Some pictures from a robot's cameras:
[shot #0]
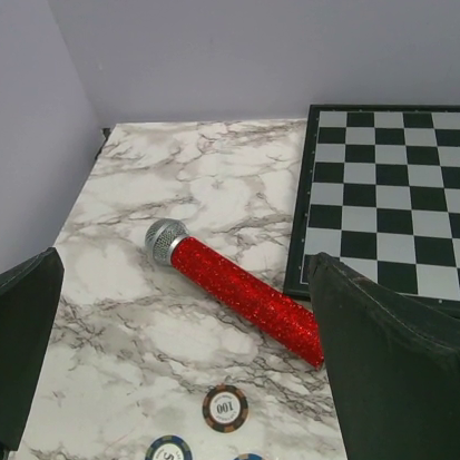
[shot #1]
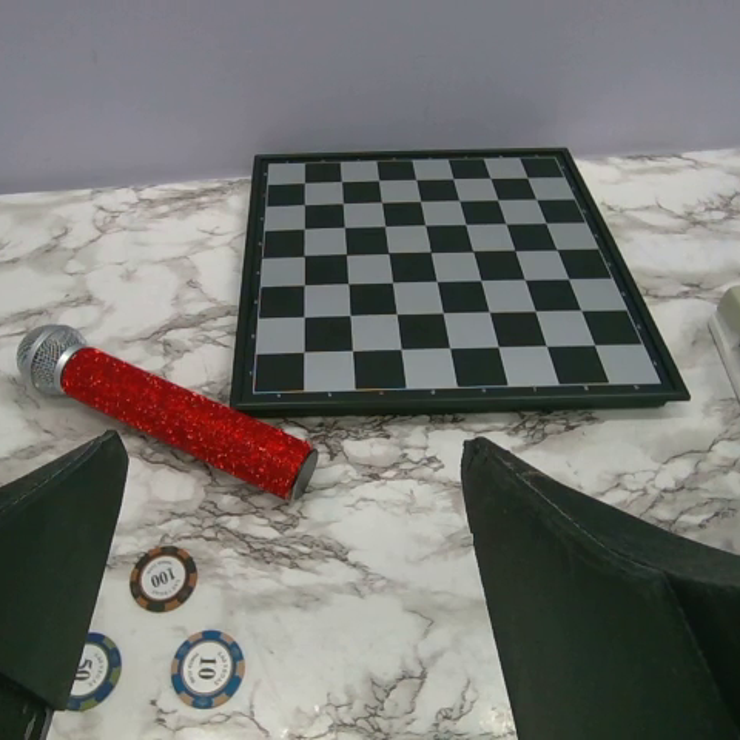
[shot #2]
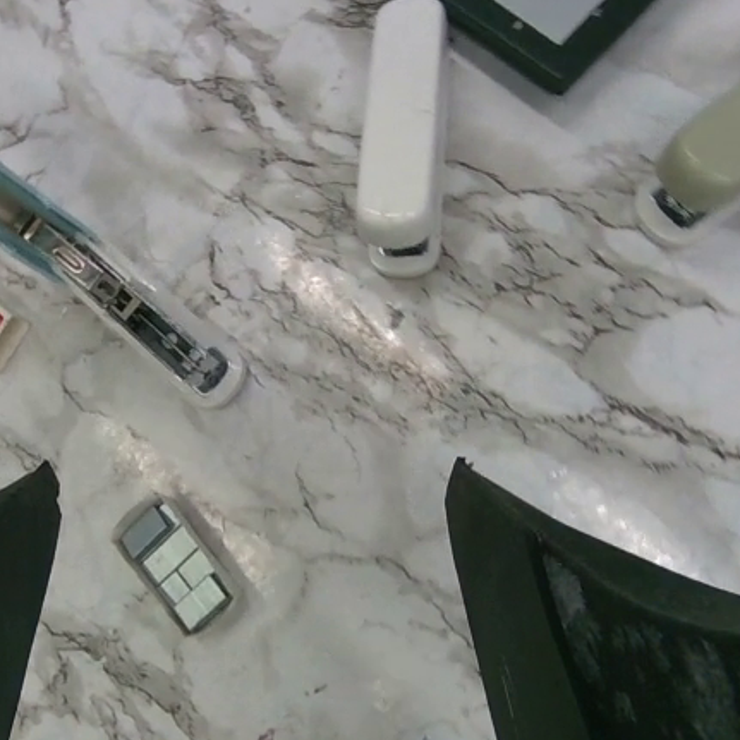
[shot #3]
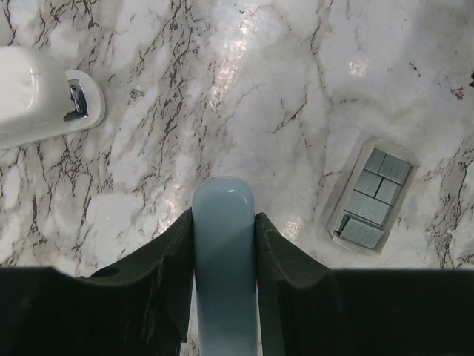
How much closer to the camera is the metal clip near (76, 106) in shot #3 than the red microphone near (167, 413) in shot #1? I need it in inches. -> 9.8 inches
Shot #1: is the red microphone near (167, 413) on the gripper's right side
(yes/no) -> No
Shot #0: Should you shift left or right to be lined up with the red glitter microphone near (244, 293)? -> Right
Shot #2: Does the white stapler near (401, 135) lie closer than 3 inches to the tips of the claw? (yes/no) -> No
